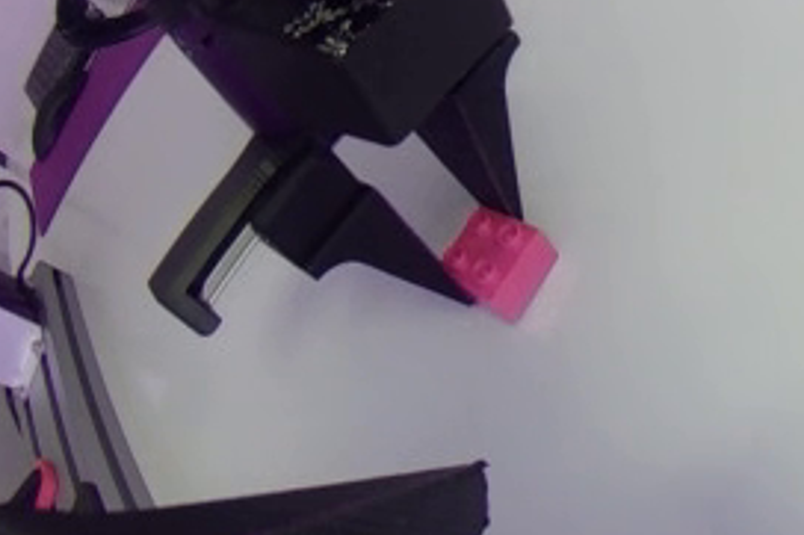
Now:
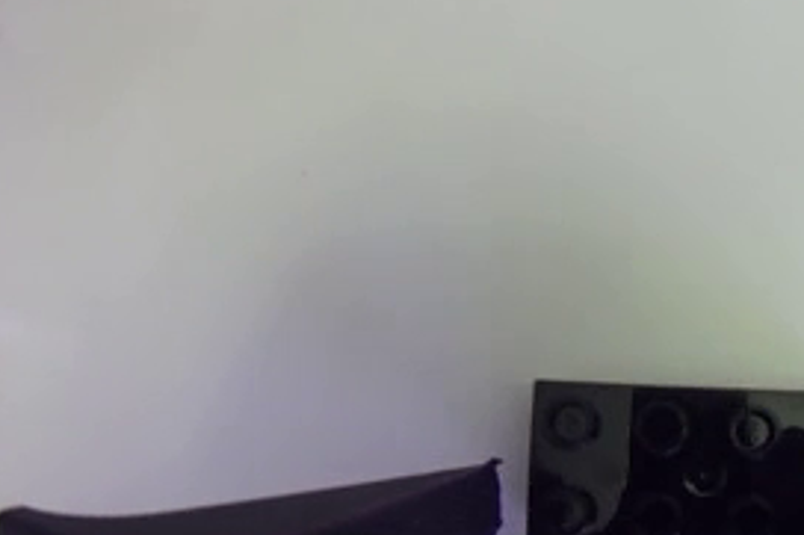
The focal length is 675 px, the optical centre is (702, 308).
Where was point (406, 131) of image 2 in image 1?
out of view
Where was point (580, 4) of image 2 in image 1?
out of view
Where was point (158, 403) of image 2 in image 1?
out of view
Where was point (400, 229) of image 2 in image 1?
out of view
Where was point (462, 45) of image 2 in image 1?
out of view
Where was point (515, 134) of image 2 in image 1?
out of view
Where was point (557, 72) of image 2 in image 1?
out of view
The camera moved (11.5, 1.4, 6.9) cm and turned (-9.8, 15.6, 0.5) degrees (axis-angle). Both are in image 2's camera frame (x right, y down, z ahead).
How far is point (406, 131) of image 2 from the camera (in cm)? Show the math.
Same point in image 1: out of view, so can't triangulate
Estimated depth ~ 14.7 cm
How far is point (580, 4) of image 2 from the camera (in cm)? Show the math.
Same point in image 1: out of view, so can't triangulate
Estimated depth ~ 15.4 cm
